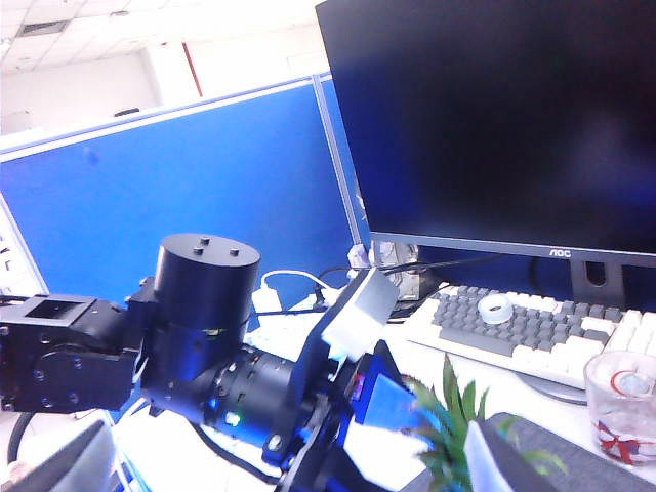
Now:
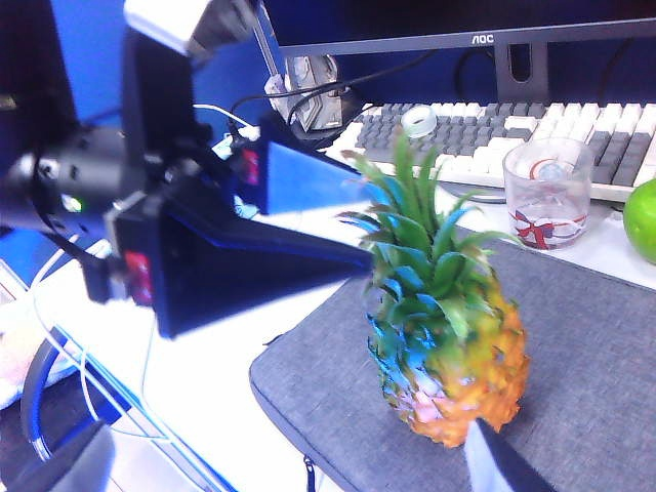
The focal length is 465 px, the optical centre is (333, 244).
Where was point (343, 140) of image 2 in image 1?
[420, 316]
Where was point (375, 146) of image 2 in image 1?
[452, 325]
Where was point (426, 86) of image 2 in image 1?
[502, 275]
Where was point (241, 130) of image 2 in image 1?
[324, 291]
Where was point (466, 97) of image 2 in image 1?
[542, 290]
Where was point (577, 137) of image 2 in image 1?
[654, 353]
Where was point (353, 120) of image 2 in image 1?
[430, 296]
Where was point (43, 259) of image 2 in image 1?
[133, 397]
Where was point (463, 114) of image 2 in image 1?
[540, 307]
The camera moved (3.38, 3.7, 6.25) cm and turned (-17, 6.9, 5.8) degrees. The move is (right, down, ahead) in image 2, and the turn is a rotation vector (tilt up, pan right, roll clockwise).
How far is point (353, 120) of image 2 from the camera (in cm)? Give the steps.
Same point in image 1: (430, 296)
Lens distortion: small
With the camera's turn undone = (430, 296) rotated by (17, -6.9, -5.8) degrees = (371, 150)
Shift in y = 150 - 120 = 30 px
Pixels from centre = 150 - 244 = -94 px
Depth = (focal length * move down - pixels from centre * move ahead) / shift = (465 * 3.7 - (-94) * 6.25) / 30 = (1720.5 - (-587.5)) / 30 = 2308 / 30 = 76.9 cm
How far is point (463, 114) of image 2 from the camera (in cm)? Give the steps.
Same point in image 1: (540, 307)
Lens distortion: small
With the camera's turn undone = (540, 307) rotated by (17, -6.9, -5.8) degrees = (476, 150)
Shift in y = 150 - 114 = 36 px
Pixels from centre = 150 - 244 = -94 px
Depth = (focal length * move down - pixels from centre * move ahead) / shift = (465 * 3.7 - (-94) * 6.25) / 36 = (1720.5 - (-587.5)) / 36 = 2308 / 36 = 64.1 cm
